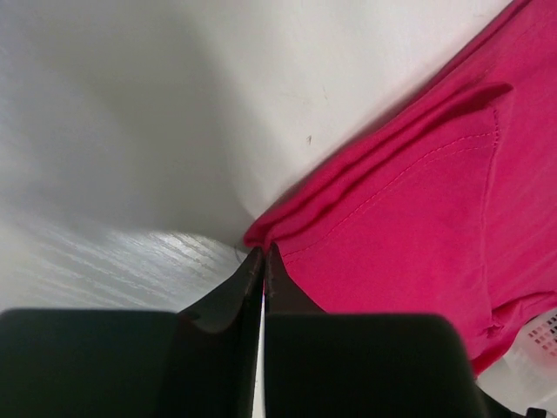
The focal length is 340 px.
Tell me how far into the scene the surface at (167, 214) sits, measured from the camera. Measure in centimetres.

11.6

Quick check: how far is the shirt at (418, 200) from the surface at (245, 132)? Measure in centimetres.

11.1

